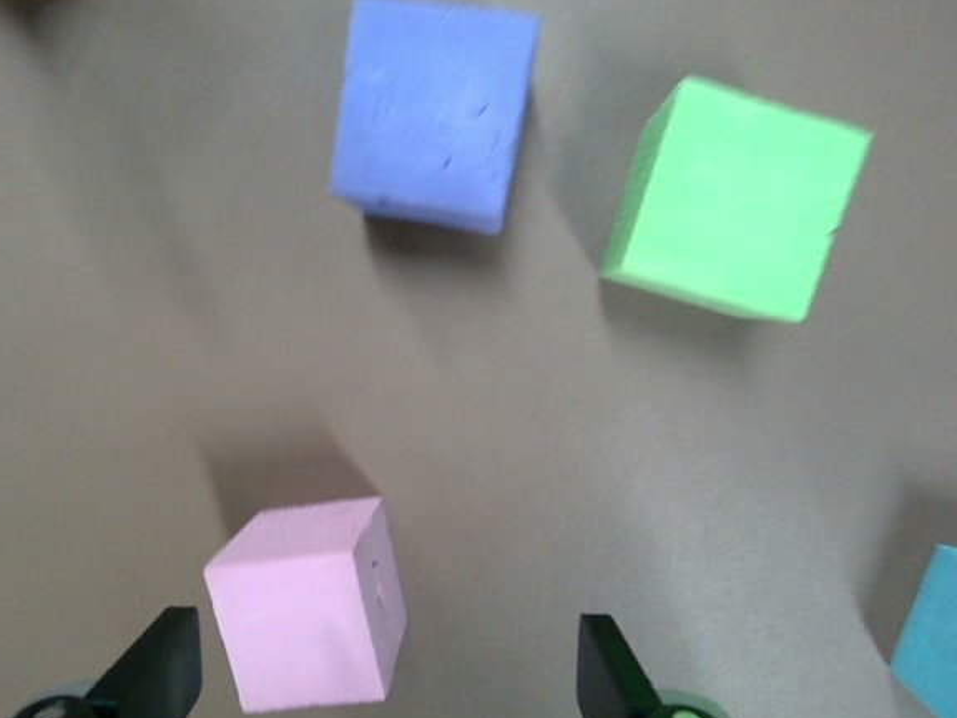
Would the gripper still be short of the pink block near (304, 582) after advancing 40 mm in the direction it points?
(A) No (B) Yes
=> B
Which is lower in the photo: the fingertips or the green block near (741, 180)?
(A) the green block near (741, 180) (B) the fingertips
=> B
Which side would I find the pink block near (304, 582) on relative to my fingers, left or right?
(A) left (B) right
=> A
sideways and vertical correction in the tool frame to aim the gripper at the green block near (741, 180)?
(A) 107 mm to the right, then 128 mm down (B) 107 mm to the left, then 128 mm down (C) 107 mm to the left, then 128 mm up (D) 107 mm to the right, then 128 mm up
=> D
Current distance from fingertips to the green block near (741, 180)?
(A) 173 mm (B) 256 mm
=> A
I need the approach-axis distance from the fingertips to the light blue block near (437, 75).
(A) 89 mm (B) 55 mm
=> B
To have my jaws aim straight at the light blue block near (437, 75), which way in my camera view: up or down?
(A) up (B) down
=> A
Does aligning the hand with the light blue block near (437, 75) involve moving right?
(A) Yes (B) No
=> A
